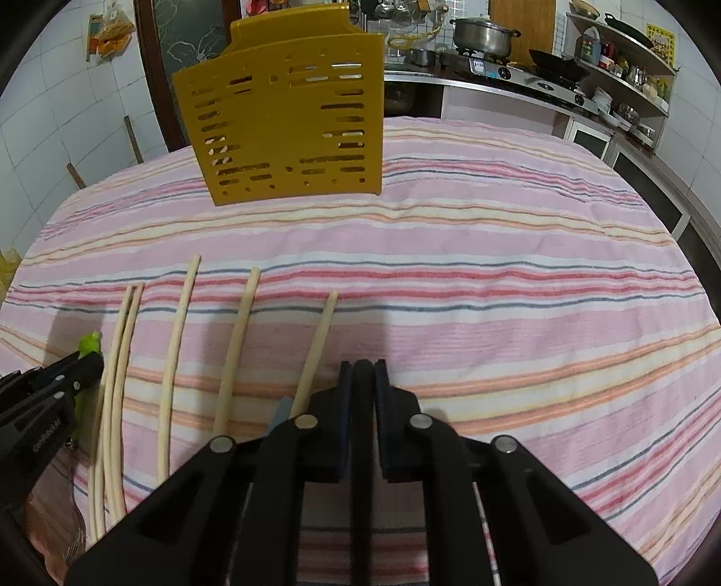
**What's the camera's distance to the spot at pixel (x=413, y=152)?
[A] 155 millimeters [B] 252 millimeters [C] 95 millimeters**
B

**What's the camera's distance to the spot at pixel (x=211, y=203)?
[A] 332 millimeters [B] 145 millimeters [C] 503 millimeters [D] 219 millimeters**
D

**What's the camera's distance to the spot at pixel (x=379, y=531)?
[A] 54 millimeters [B] 120 millimeters [C] 80 millimeters [D] 180 millimeters**
C

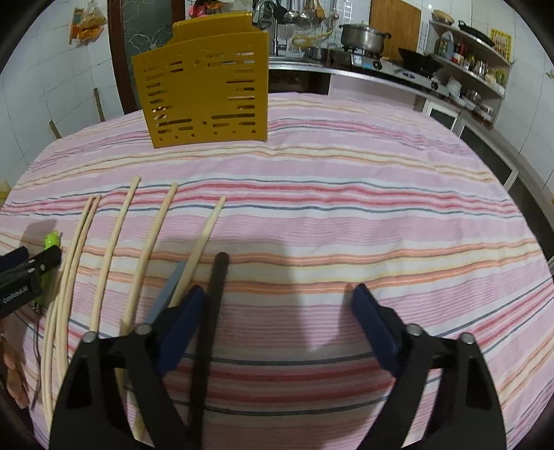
**What's the camera's distance to the spot at pixel (x=275, y=294)?
[A] 119 millimeters [B] 246 millimeters [C] 171 millimeters**
A

**What's the camera's distance to the spot at pixel (x=299, y=46)?
[A] 448 millimeters [B] 991 millimeters [C] 666 millimeters**
B

**What's the camera's distance to the spot at pixel (x=426, y=239)?
[A] 142 millimeters [B] 261 millimeters**
A

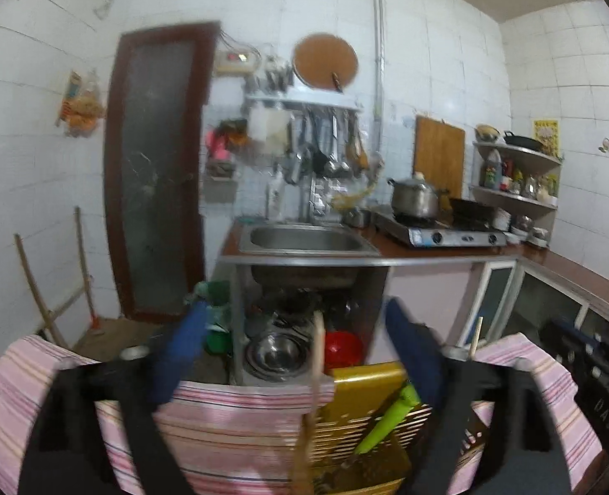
**What's the camera's distance to the spot at pixel (x=345, y=47)?
[A] 1717 millimeters [B] 1120 millimeters**
B

**What's the camera's distance to the spot at pixel (x=109, y=254)?
[A] 2354 millimeters [B] 7823 millimeters [C] 4291 millimeters [D] 1291 millimeters**
D

**What's the camera's distance to the spot at pixel (x=270, y=311)?
[A] 623 millimeters [B] 898 millimeters [C] 1296 millimeters**
C

